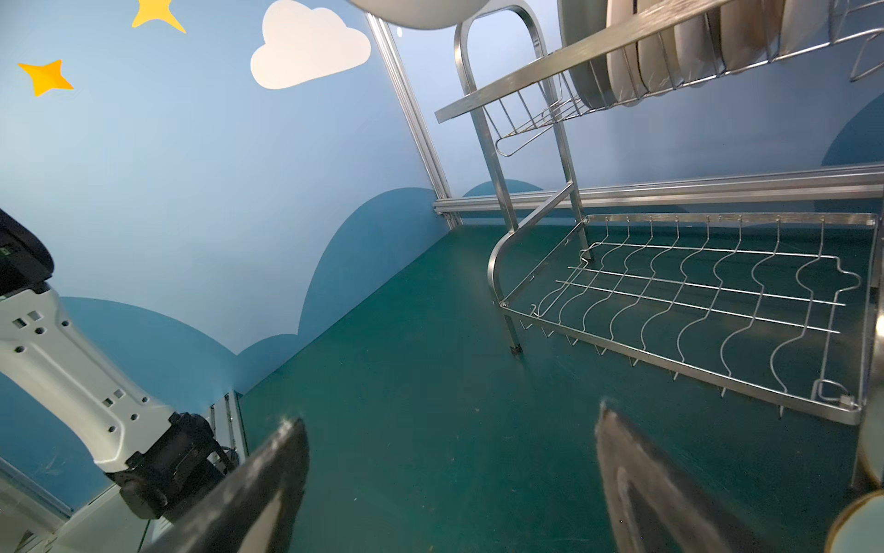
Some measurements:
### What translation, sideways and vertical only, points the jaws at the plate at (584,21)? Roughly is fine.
Right by 10 centimetres, up by 13 centimetres.

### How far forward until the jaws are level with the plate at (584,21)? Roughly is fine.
20 centimetres.

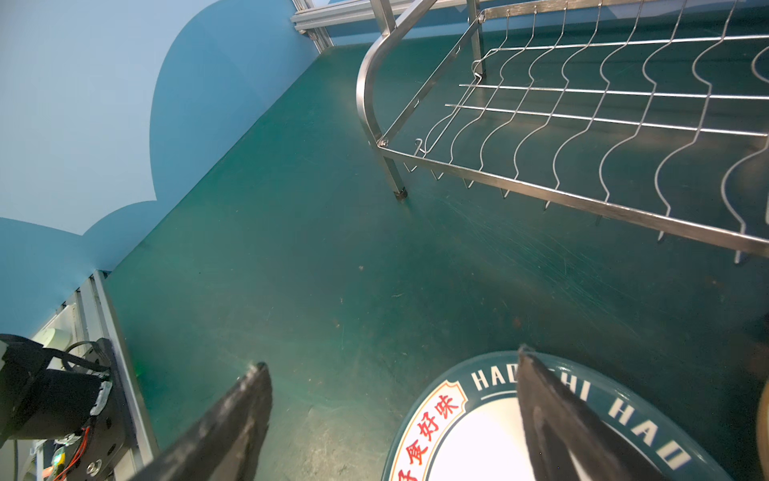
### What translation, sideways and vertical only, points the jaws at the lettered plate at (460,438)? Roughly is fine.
Right by 5 centimetres, down by 13 centimetres.

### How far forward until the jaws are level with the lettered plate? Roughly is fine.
5 centimetres.

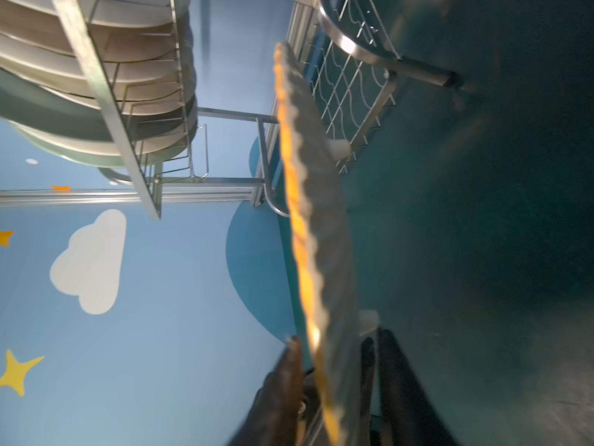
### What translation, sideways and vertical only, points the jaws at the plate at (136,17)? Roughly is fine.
Left by 16 centimetres, up by 13 centimetres.

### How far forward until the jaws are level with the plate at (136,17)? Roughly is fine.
18 centimetres.

